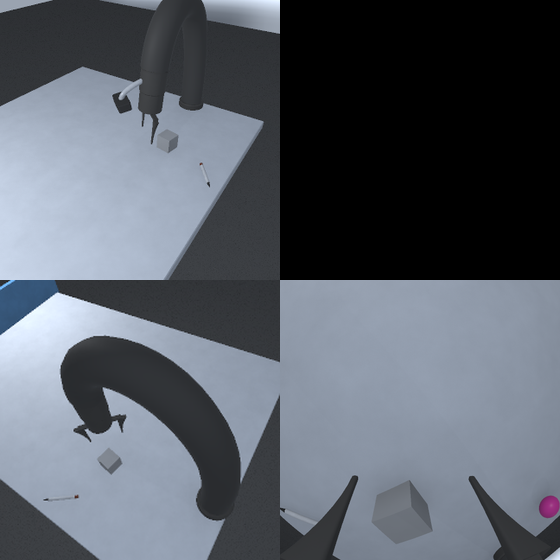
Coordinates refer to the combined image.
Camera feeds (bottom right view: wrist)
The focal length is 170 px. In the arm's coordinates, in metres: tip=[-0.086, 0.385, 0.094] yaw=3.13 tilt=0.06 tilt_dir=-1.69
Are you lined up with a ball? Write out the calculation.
Ball: pixel (549, 506)
Going straight down, the gripper lands at: (411, 453)
Offset right in the image ≈ 0.222 m
Offset up in the image ≈ -0.096 m
Image right, in the arm's axes = (cos(yaw), sin(yaw)) = (cos(3.13), sin(3.13)) = (-1.000, 0.012)
Image up, in the arm's axes = (-sin(yaw), cos(yaw)) = (-0.012, -1.000)
Move = offset right × image right + offset up × image up = 0.222 × (-1.000, 0.012) + (-0.096) × (-0.012, -1.000) = (-0.221, 0.099) m
Target = tip + move = (-0.086, 0.385) + (-0.221, 0.099) = (-0.307, 0.484) m
Length of the move = √((-0.221)² + 0.099²) = 0.242 m
Lined up (within 0.02 m)? 0.242 ≥ 0.02, so no
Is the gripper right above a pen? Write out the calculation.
Pen: pixel (299, 516)
Going straight down, the gripper lands at: (411, 453)
Offset right in the image ≈ -0.165 m
Offset up in the image ≈ -0.115 m
Image right, in the arm's axes = (cos(yaw), sin(yaw)) = (cos(3.13), sin(3.13)) = (-1.000, 0.012)
Image up, in the arm's axes = (-sin(yaw), cos(yaw)) = (-0.012, -1.000)
Move = offset right × image right + offset up × image up = -0.165 × (-1.000, 0.012) + (-0.115) × (-0.012, -1.000) = (0.166, 0.113) m
Target = tip + move = (-0.086, 0.385) + (0.166, 0.113) = (0.080, 0.498) m
Length of the move = √(0.166² + 0.113²) = 0.201 m
Lined up (within 0.02 m)? 0.201 ≥ 0.02, so no
